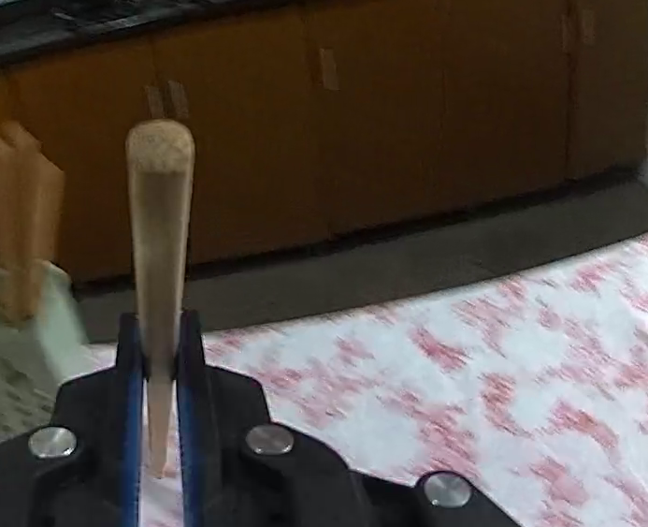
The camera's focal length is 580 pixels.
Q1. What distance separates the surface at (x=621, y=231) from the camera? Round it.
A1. Approximately 1.6 metres

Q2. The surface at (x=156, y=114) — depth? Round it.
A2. Approximately 1.3 metres

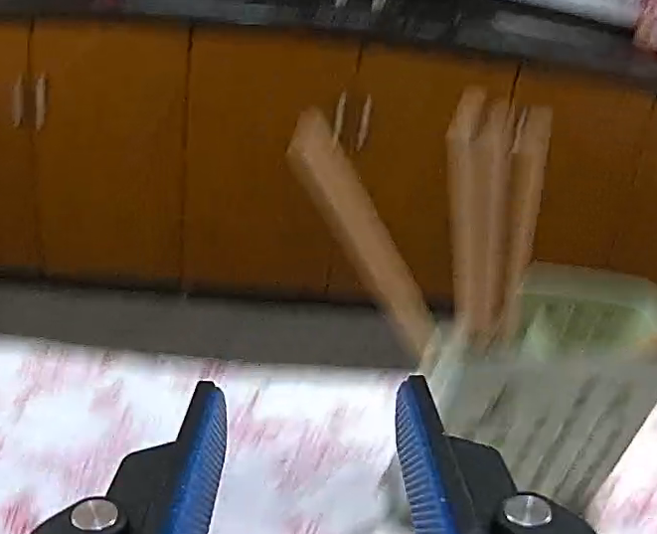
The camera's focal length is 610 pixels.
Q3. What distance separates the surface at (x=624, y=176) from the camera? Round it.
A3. Approximately 1.5 metres

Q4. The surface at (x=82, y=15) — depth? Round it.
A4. Approximately 1.2 metres

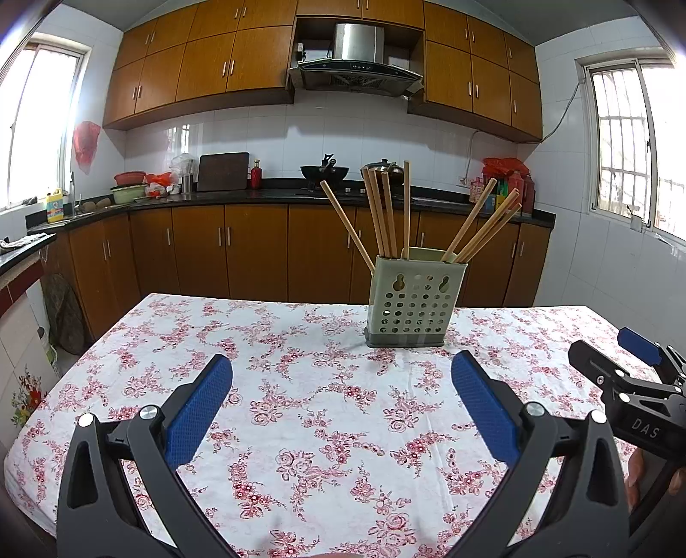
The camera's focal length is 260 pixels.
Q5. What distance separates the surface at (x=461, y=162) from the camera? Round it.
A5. Approximately 1.9 metres

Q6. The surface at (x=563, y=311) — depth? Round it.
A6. Approximately 0.5 metres

